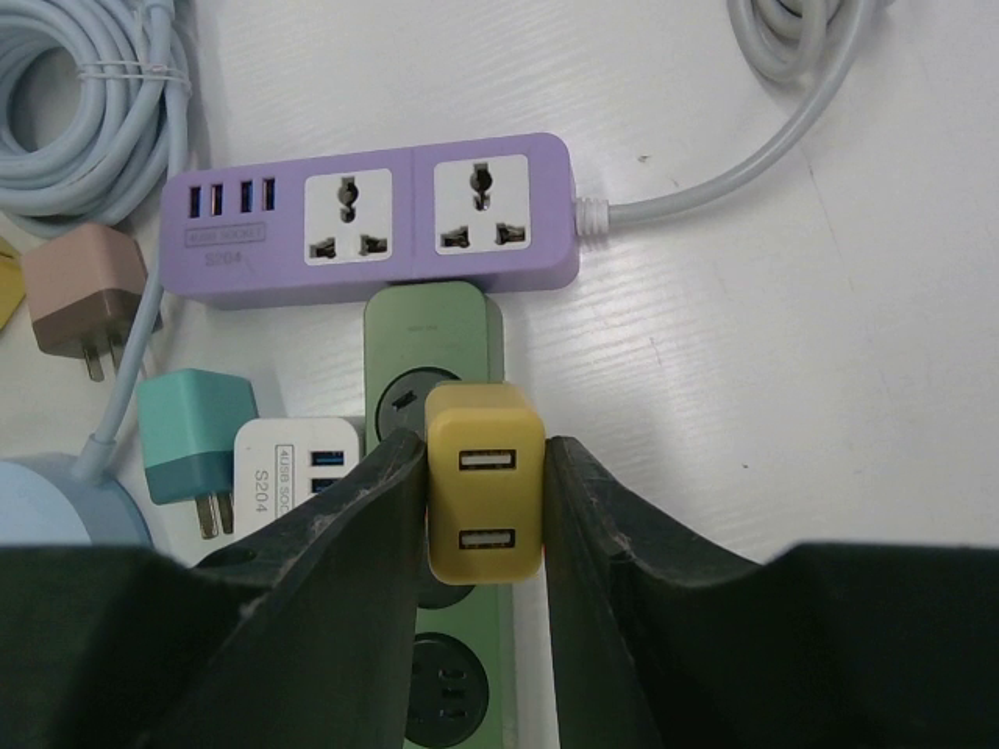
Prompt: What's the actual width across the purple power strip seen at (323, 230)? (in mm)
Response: 51

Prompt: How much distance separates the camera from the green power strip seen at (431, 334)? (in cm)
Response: 21

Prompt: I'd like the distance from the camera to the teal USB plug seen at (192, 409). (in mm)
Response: 215

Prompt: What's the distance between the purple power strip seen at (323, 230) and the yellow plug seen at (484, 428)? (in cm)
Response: 12

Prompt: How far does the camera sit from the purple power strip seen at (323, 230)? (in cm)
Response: 22

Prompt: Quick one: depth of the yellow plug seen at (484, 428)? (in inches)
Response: 5

